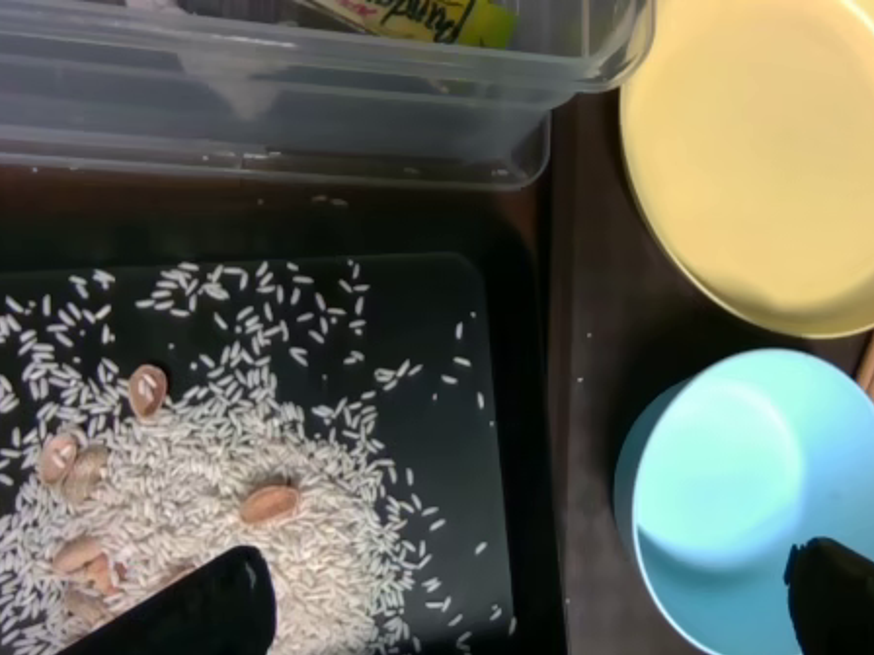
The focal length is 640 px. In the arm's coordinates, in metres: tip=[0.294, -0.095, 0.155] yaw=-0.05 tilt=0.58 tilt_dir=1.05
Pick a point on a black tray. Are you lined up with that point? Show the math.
Black tray: pixel (16, 252)
Spot straight below the gripper: (404, 458)
Offset right in the image ≈ -0.132 m
Offset up in the image ≈ 0.072 m
Image right, in the arm's axes = (cos(yaw), sin(yaw)) = (cos(-0.05), sin(-0.05)) = (0.999, -0.050)
Image up, in the arm's axes = (-sin(yaw), cos(yaw)) = (0.050, 0.999)
Move = offset right * image right + offset up * image up = -0.132 * (0.999, -0.050) + 0.072 * (0.050, 0.999) = (-0.128, 0.079) m
Goal = tip + move = (0.294, -0.095) + (-0.128, 0.079) = (0.166, -0.016) m
Length of the move = sqrt((-0.128)^2 + 0.079^2) = 0.150 m
Lined up (within 0.02 m)? 0.150 >= 0.02, so no
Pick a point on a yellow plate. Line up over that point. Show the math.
Yellow plate: pixel (796, 133)
Spot straight below the gripper: (404, 458)
Offset right in the image ≈ 0.181 m
Offset up in the image ≈ 0.152 m
Image right, in the arm's axes = (cos(yaw), sin(yaw)) = (cos(-0.05), sin(-0.05)) = (0.999, -0.050)
Image up, in the arm's axes = (-sin(yaw), cos(yaw)) = (0.050, 0.999)
Move = offset right * image right + offset up * image up = 0.181 * (0.999, -0.050) + 0.152 * (0.050, 0.999) = (0.188, 0.143) m
Goal = tip + move = (0.294, -0.095) + (0.188, 0.143) = (0.482, 0.048) m
Length of the move = sqrt(0.188^2 + 0.143^2) = 0.236 m
Lined up to begin with (within 0.02 m)? 0.236 >= 0.02, so no
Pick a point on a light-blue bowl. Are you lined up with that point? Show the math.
Light-blue bowl: pixel (757, 466)
Spot straight below the gripper: (404, 458)
Offset right in the image ≈ 0.159 m
Offset up in the image ≈ -0.006 m
Image right, in the arm's axes = (cos(yaw), sin(yaw)) = (cos(-0.05), sin(-0.05)) = (0.999, -0.050)
Image up, in the arm's axes = (-sin(yaw), cos(yaw)) = (0.050, 0.999)
Move = offset right * image right + offset up * image up = 0.159 * (0.999, -0.050) + (-0.006) * (0.050, 0.999) = (0.159, -0.014) m
Goal = tip + move = (0.294, -0.095) + (0.159, -0.014) = (0.453, -0.109) m
Length of the move = sqrt(0.159^2 + (-0.014)^2) = 0.160 m
Lined up (within 0.02 m)? 0.160 >= 0.02, so no
